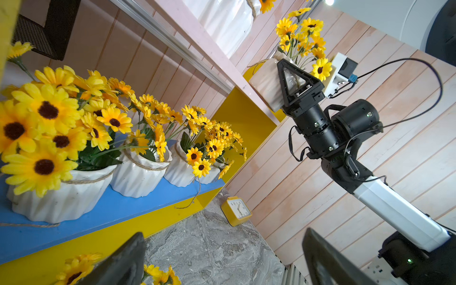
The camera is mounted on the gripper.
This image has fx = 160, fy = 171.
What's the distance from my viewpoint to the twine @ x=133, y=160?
25.2 cm

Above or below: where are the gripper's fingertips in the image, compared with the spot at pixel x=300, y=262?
Above

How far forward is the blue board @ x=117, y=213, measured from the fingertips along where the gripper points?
11.6 cm

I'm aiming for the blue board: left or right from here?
Left

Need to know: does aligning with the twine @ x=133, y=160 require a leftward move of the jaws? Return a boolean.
True

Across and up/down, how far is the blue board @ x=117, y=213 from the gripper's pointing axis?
Left by 16.6 cm, then down by 11.2 cm

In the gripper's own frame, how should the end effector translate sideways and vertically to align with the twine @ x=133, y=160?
Left by 14.2 cm, then down by 4.6 cm

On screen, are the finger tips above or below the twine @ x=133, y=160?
Below

